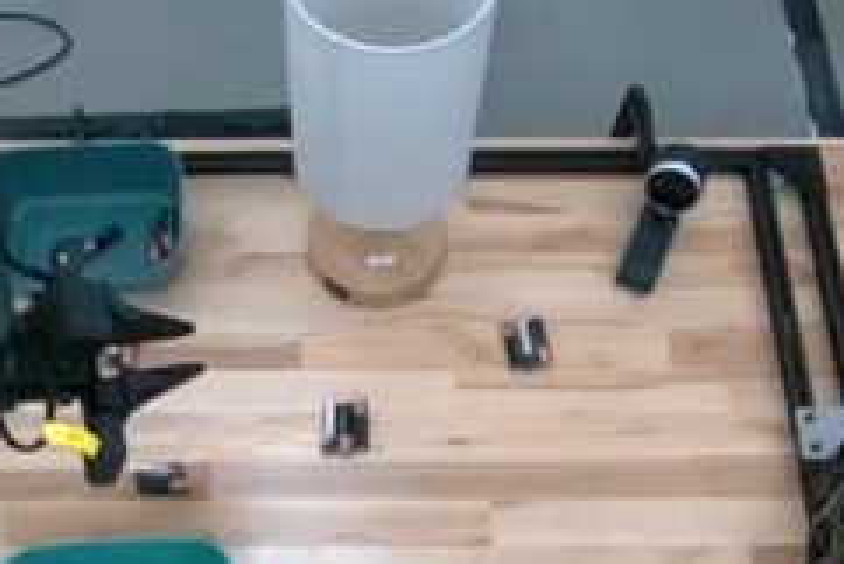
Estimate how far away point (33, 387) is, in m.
0.77
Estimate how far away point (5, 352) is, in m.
0.76
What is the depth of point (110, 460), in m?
0.75
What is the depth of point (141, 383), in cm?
79.5
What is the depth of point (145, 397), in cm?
82.2
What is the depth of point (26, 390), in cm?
76.9
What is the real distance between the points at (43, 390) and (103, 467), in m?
0.07
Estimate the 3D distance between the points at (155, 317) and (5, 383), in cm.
12.5
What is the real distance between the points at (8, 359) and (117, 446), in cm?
9.5
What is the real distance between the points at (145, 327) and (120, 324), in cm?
1.9
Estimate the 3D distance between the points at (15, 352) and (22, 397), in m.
0.04
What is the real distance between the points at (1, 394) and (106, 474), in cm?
9.0
